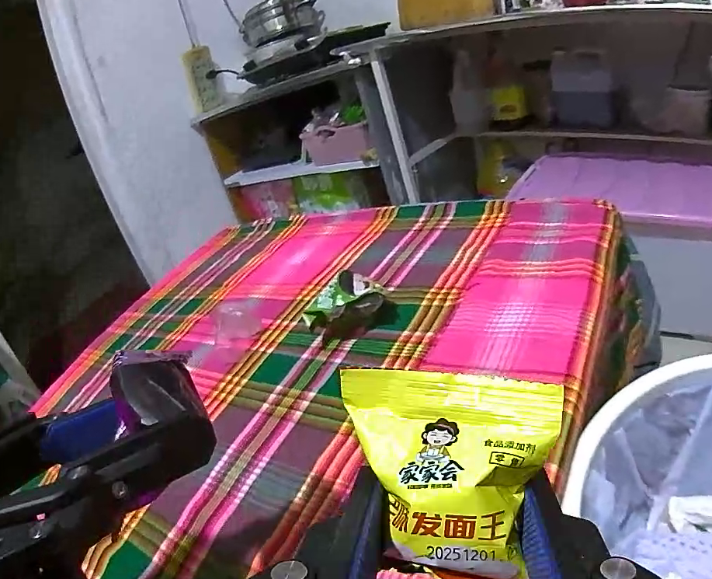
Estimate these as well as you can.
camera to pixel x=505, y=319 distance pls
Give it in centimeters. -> 33.2cm
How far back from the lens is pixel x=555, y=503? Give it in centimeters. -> 8.6cm
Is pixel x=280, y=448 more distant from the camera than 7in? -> yes
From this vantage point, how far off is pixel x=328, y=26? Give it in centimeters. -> 156.0cm
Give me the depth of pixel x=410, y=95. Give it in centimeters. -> 117.2cm
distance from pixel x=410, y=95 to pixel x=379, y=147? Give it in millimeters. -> 174mm
